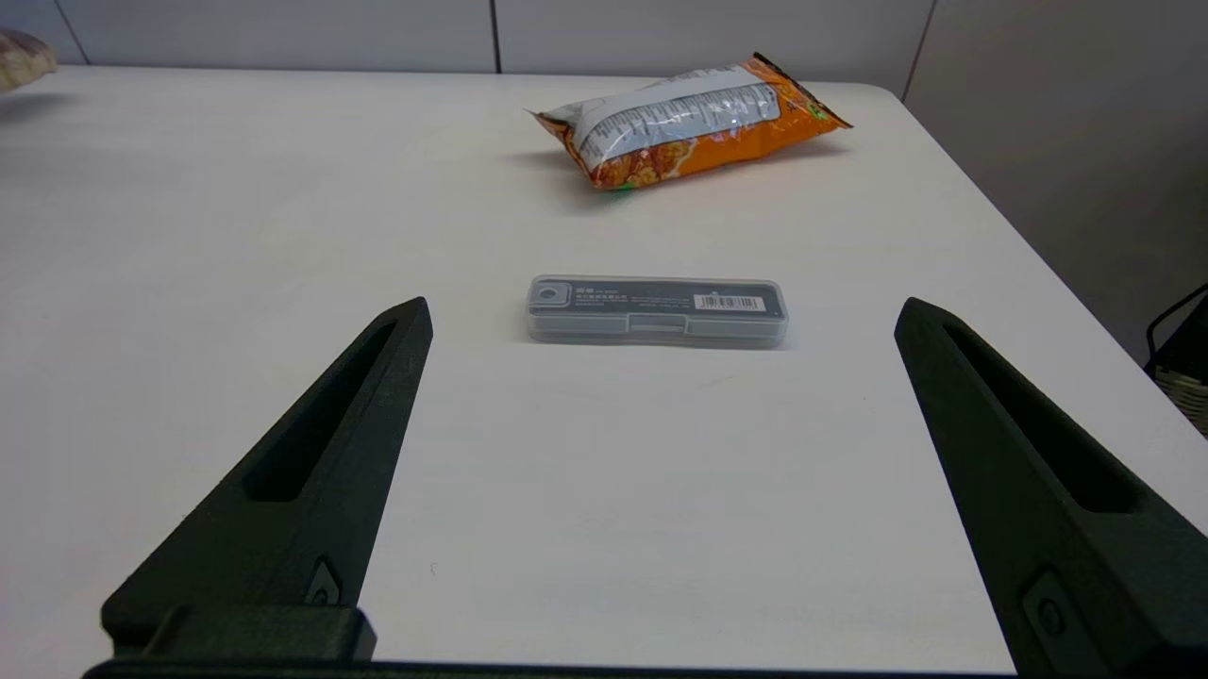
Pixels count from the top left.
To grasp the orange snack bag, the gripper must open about 8 centimetres.
